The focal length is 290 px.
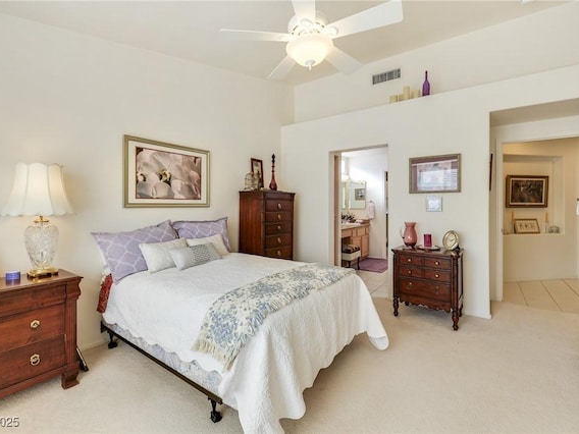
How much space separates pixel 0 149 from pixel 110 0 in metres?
1.56

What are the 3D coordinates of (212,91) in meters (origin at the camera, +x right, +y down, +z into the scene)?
(-1.02, -1.67, 3.91)

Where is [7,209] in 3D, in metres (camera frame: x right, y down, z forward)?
(-2.10, -0.06, 2.18)

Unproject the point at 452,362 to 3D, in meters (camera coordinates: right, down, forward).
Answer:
(1.35, 1.21, 2.46)

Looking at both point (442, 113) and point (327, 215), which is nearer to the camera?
point (442, 113)

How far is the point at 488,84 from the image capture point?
3.24 meters

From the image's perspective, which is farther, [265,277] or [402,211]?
[402,211]

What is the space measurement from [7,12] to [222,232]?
106 inches

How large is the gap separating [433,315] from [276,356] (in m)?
2.59

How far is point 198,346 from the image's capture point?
1731 mm

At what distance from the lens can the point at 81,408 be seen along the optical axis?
194cm

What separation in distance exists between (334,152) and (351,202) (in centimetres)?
298

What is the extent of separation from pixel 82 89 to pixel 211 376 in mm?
2853

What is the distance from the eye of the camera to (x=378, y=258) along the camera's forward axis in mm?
7137

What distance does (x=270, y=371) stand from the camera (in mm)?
1602

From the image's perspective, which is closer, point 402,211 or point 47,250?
point 47,250

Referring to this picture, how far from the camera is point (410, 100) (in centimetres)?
376

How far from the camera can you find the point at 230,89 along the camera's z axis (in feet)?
13.6

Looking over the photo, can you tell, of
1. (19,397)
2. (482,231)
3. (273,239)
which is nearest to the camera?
(19,397)

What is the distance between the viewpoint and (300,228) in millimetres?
4876

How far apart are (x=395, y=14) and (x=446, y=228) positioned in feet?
8.39

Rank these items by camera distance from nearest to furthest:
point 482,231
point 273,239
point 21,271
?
point 21,271, point 482,231, point 273,239

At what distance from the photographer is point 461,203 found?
3483 millimetres
